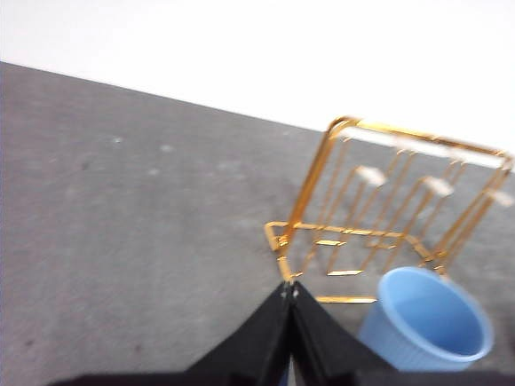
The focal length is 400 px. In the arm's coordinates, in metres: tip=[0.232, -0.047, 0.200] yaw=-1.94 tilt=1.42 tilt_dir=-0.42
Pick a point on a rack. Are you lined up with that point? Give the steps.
Rack: at (425, 137)
Spot straight below the gripper: below the picture
Error right in the picture ≈ 0.139 m
Error up in the picture ≈ 0.278 m
Picture right, in the arm's axes = (cos(yaw), sin(yaw)) = (cos(-1.94), sin(-1.94)) = (-0.361, -0.933)
Picture up, in the arm's axes = (-sin(yaw), cos(yaw)) = (0.933, -0.361)
Move = error right × picture right + error up × picture up = 0.139 × (-0.361, -0.933) + 0.278 × (0.933, -0.361) = (0.209, -0.230) m
Target = tip + move = (0.232, -0.047) + (0.209, -0.230) = (0.441, -0.277) m
Distance to move = √(0.209² + (-0.230)²) = 0.311 m
Lined up (within 0.02 m)? 0.311 ≥ 0.02, so no
